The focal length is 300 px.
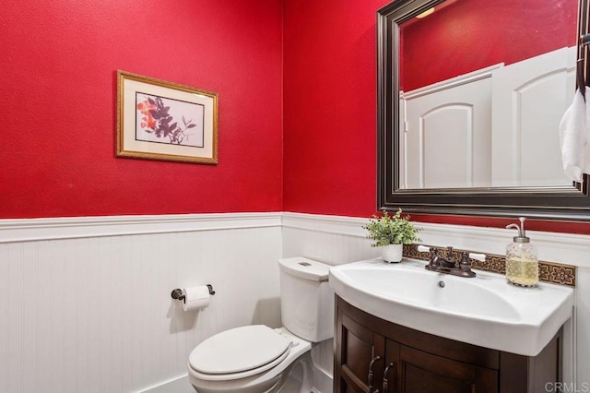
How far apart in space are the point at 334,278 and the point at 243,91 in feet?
4.52

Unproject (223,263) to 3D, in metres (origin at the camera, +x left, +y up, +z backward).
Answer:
(0.43, -0.41, -1.85)

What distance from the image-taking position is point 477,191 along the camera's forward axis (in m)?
1.13

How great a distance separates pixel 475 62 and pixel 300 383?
1.73 m

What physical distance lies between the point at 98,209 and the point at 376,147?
1.38 metres

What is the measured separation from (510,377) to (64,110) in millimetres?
1863

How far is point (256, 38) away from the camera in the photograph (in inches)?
79.1

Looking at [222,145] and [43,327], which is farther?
[222,145]

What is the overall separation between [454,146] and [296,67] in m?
1.19

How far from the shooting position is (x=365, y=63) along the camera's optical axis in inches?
61.1

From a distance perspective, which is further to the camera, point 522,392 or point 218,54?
point 218,54

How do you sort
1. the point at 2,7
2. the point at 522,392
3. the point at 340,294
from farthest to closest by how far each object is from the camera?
the point at 2,7 > the point at 340,294 > the point at 522,392

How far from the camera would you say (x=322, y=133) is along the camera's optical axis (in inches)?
71.3

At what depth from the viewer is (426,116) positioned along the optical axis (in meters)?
1.34

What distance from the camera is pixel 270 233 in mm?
2062

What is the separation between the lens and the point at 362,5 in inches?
61.6

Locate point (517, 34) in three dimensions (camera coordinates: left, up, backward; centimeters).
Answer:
(-78, 57, -107)

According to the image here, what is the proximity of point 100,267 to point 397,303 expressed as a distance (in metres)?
1.38

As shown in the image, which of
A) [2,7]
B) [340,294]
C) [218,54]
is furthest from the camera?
[218,54]

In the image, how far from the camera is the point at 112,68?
1.50m

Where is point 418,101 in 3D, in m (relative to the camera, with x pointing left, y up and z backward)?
(-0.55, 0.42, -1.36)

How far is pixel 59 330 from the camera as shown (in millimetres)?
1371

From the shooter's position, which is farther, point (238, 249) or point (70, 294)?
point (238, 249)
